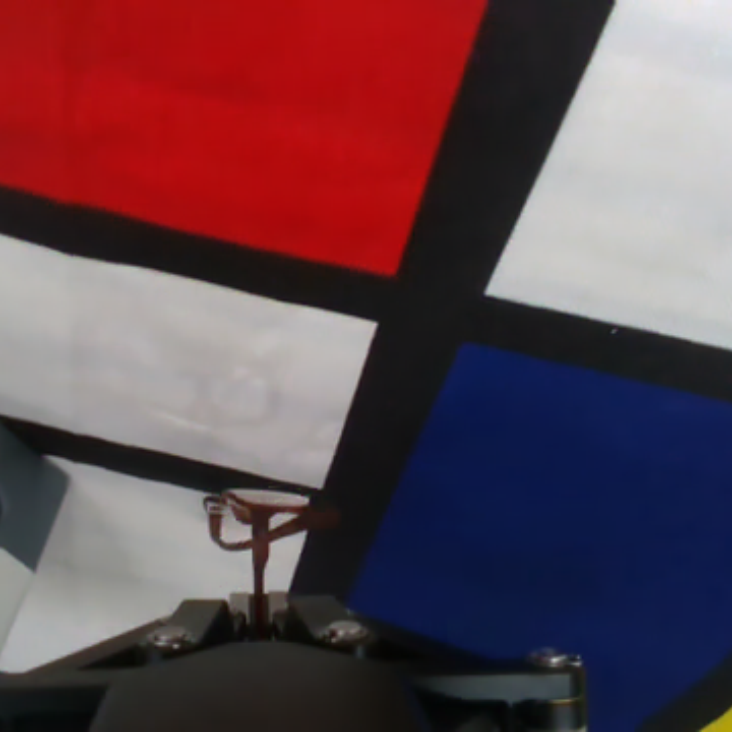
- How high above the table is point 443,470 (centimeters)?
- about 0 cm
